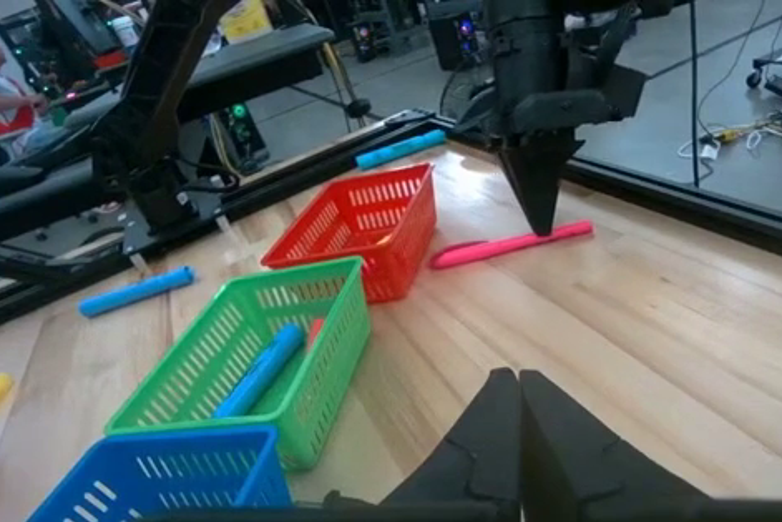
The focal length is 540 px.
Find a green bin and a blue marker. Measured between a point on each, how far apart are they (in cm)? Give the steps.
Green bin: pixel (268, 300), depth ≈ 40.8 cm
Blue marker: pixel (176, 280), depth ≈ 56.0 cm
Gap across the image ≈ 15.4 cm
Depth gap = 56.0 − 40.8 = 15.2 cm
Straight-line distance = √(gap across the image² + depth gap²) = √(15.4² + 15.2²) = 21.6 cm
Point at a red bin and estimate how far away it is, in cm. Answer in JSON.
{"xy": [367, 218], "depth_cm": 53.5}
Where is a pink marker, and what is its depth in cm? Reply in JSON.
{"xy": [460, 255], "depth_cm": 44.4}
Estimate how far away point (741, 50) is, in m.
3.422
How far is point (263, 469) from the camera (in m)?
0.237
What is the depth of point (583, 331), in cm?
34.1
